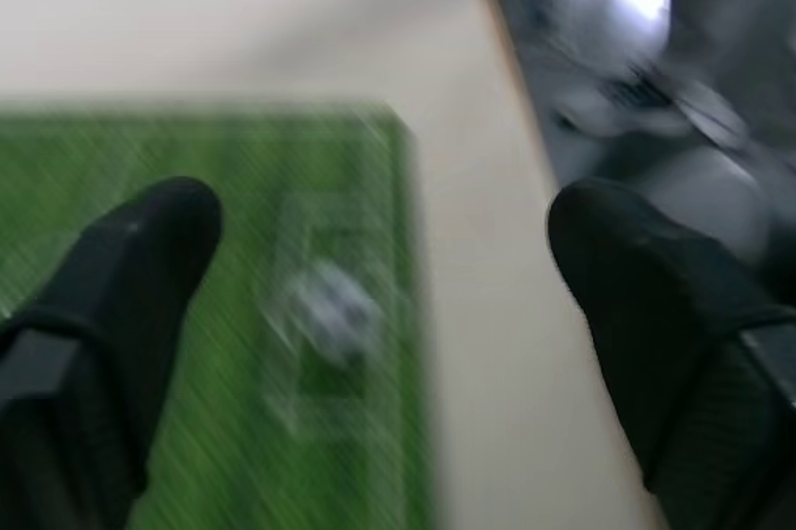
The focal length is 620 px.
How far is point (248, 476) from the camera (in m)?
0.158
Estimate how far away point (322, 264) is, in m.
0.205
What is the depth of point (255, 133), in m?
0.256
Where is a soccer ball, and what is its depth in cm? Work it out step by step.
Pixel: (339, 318)
Opposite edges: (309, 340), (363, 290)
Apparent size = sqrt((363 - 309)^2 + (340 - 290)^2) = 74 px
Physical size ≈ 2.3 cm
Depth = focal length * physical size / apparent size = 620 * 2.3 / 74 = 19.3 cm
